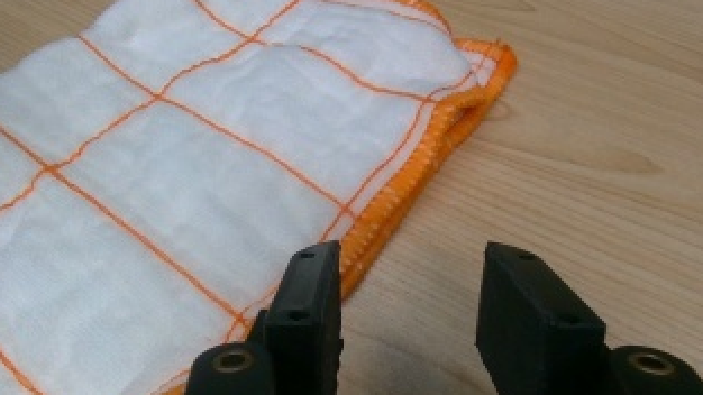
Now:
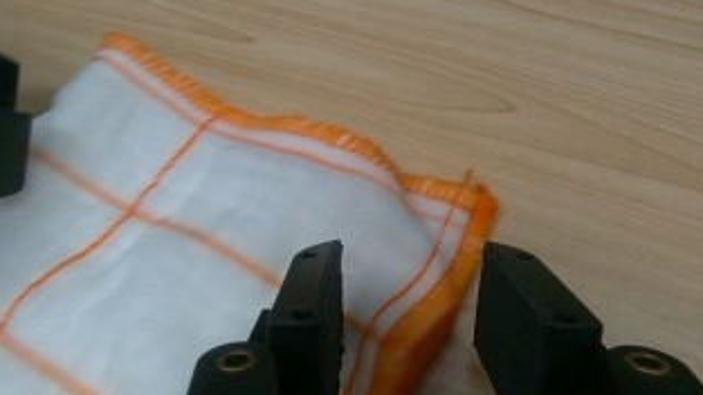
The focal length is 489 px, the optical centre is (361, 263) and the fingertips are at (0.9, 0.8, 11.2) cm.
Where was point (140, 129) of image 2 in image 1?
out of view
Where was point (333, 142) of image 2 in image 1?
[405, 3]
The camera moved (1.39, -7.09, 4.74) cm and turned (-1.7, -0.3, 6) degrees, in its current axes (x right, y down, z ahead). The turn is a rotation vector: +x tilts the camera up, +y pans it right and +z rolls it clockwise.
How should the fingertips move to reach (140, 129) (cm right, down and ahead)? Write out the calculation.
Match in image 1: out of view, so can't triangulate
Depth ≈ 14.2 cm
Right of the camera = (x − centre x) × depth / focal length = (140 − 361) × 14.2 / 489 = -6.4 cm
Down from the camera = (y − centre y) × depth / focal length = (129 − 263) × 14.2 / 489 = -3.9 cm
Offset = (right, down, depth) − fingertips = (-6.4, -3.9, 14.2) − (0.9, 0.8, 11.2) = (-7.3, -4.7, 3.0) cm
Is that point where the fingertips would close? no
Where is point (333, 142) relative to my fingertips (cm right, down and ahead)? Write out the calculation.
Match in image 1: (405, 3)
Lens distortion: small
With the camera's turn undone = (405, 3) rotated by (1.7, 0.3, -6) degrees = (380, -19)
Disparity in y = -19 − 142 = -161 px
Pixels from centre = -19 − 263 = -282 px
Depth = (focal length × move down − pixels from centre × move ahead) / disparity = (489 × (-7.09) − (-282) × 4.74) / (-161) = (-3467.01 − (-1336.68)) / (-161) = -2130.33 / (-161) = 13.2 cm
Right of the camera = (x − centre x) × depth / focal length = (333 − 361) × 13.2 / 489 = -0.8 cm
Down from the camera = (y − centre y) × depth / focal length = (142 − 263) × 13.2 / 489 = -3.3 cm
Offset = (right, down, depth) − fingertips = (-0.8, -3.3, 13.2) − (0.9, 0.8, 11.2) = (-1.7, -4.1, 2.0) cm
Is that point where the fingertips would close? no
